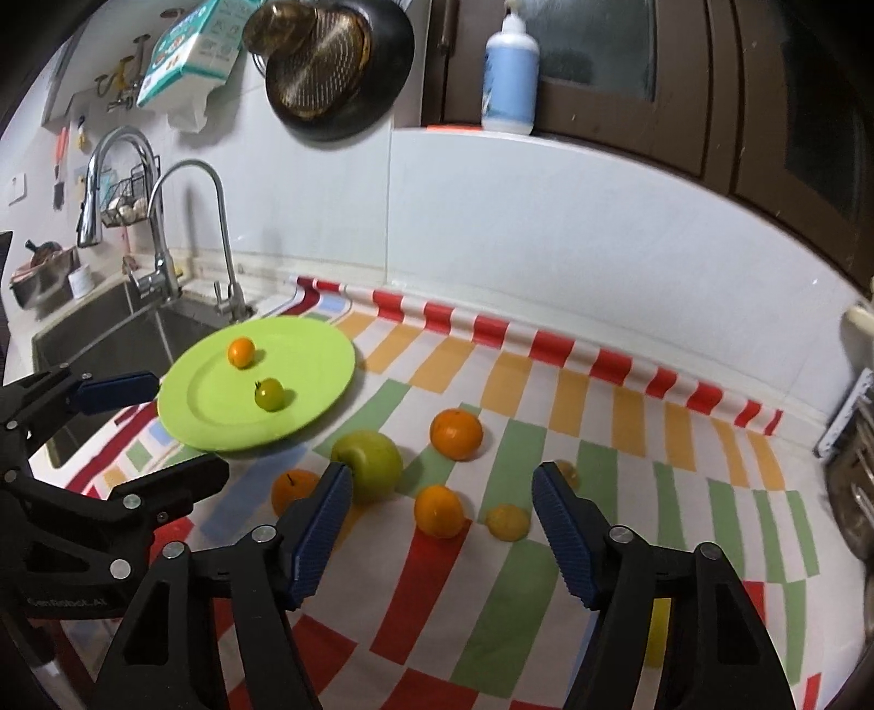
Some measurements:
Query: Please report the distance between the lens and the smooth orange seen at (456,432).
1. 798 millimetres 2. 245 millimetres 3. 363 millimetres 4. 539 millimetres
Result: 2. 245 millimetres
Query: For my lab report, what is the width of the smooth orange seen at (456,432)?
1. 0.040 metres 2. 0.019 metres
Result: 1. 0.040 metres
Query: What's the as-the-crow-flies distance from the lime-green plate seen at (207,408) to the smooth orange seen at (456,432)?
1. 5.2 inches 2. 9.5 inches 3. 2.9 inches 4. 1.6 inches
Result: 2. 9.5 inches
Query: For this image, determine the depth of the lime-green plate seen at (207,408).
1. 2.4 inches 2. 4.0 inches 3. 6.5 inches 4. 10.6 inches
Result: 4. 10.6 inches
